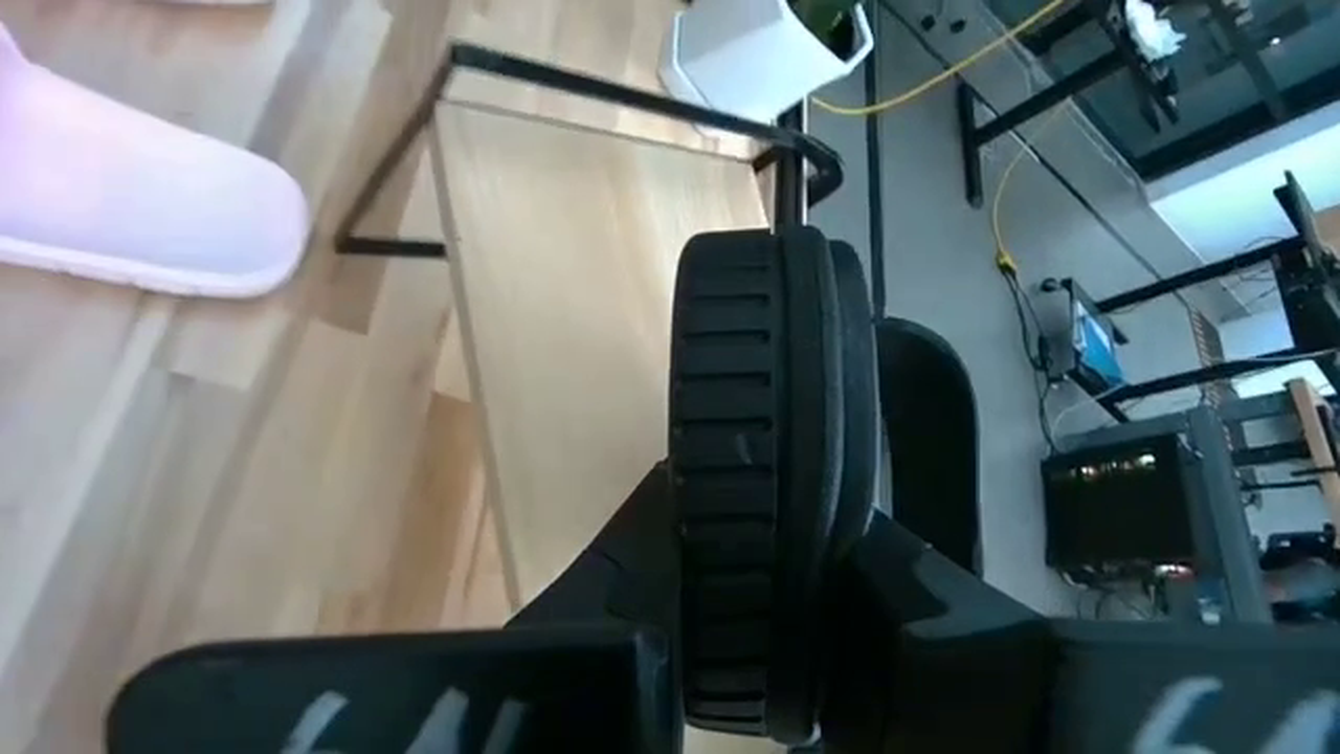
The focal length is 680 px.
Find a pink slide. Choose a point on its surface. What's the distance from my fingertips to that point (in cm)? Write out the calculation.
Where the fingertips would meet: pixel (749, 494), depth ~ 10.9 cm
Pink slide: pixel (147, 208), depth ~ 31.2 cm
Ahead = object depth - fingertip depth = 31.2 - 10.9 = 20.3 cm
Right of the fingertips ~ -26.0 cm
Down from the fingertips ~ -9.8 cm
Distance = sqrt(ahead**2 + right**2 + down**2) = sqrt(20.3**2 + (-26.0)**2 + (-9.8)**2) = 34.4 cm
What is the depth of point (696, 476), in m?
0.079
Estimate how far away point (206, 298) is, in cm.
34.1
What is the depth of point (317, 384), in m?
0.363
